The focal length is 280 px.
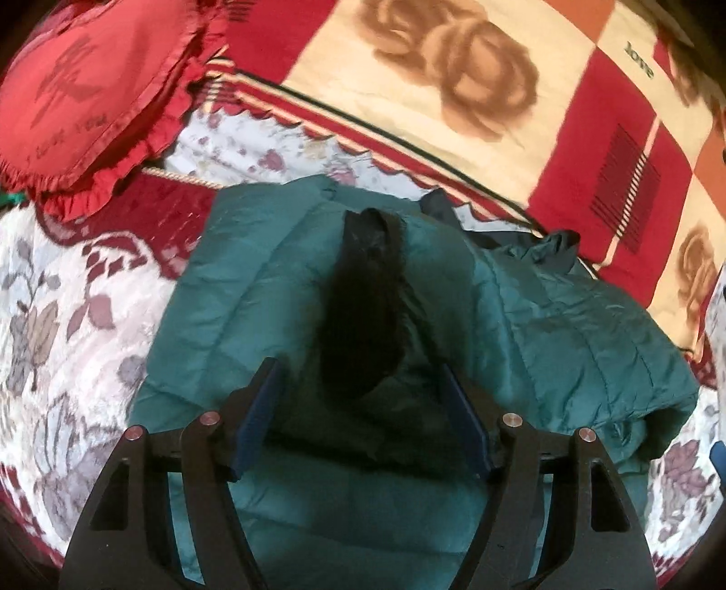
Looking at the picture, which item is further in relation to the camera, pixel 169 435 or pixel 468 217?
pixel 468 217

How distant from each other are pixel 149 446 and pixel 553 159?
0.35 m

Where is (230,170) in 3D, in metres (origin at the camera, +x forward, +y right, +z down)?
(0.264, -0.143, -0.141)

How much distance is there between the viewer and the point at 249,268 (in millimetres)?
147

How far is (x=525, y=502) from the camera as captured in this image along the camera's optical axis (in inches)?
1.63

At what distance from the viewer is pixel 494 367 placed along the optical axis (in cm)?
11.2

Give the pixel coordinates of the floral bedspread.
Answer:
(68, 317)

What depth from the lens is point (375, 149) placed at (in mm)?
235

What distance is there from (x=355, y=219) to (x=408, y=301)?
4.7cm

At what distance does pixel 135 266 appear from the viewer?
201 mm

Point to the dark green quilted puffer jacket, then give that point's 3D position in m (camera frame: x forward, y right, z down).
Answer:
[254,290], at (0.141, -0.055, -0.004)

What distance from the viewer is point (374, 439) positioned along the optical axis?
0.12 m

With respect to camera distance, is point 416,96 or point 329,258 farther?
point 416,96

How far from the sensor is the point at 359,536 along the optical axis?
96 millimetres

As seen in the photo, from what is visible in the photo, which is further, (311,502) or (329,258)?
(329,258)

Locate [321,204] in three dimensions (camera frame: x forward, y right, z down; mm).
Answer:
(192, -27, -67)

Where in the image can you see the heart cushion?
[86, 95]

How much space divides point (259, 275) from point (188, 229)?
0.16m

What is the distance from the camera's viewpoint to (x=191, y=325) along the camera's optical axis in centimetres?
12.9

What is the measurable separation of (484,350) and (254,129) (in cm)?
28.5
